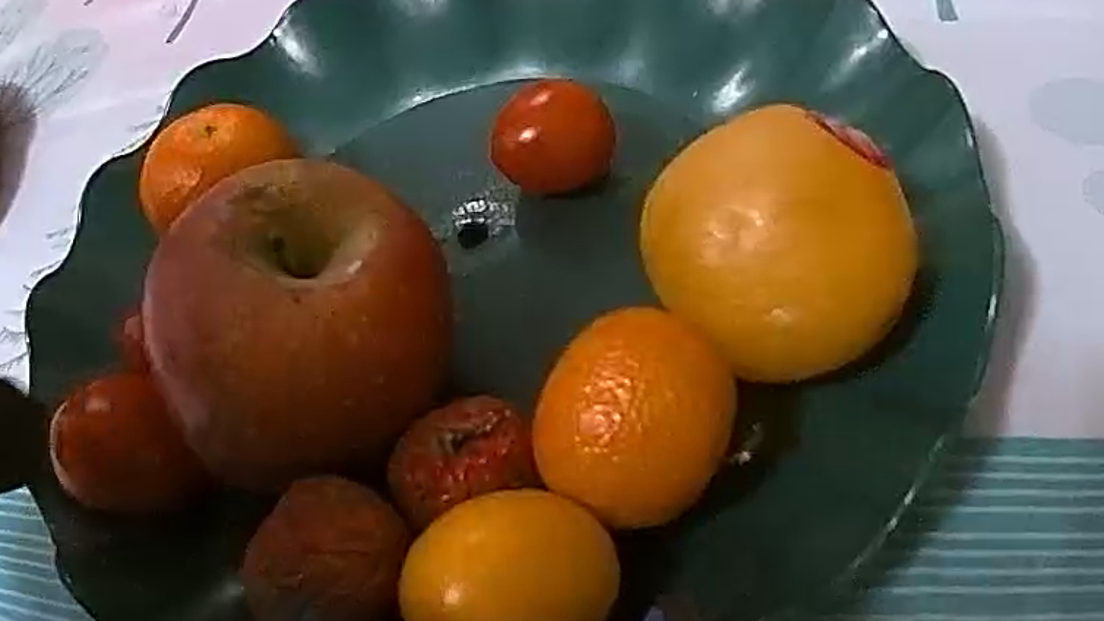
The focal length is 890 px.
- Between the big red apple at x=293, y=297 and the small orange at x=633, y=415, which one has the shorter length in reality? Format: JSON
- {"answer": "small orange"}
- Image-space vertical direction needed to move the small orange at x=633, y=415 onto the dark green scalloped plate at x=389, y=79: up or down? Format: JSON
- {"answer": "up"}
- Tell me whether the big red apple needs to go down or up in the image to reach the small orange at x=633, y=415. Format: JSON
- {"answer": "down"}
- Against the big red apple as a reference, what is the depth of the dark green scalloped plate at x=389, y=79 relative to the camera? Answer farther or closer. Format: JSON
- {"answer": "farther"}
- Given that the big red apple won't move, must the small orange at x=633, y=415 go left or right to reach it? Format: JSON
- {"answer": "left"}
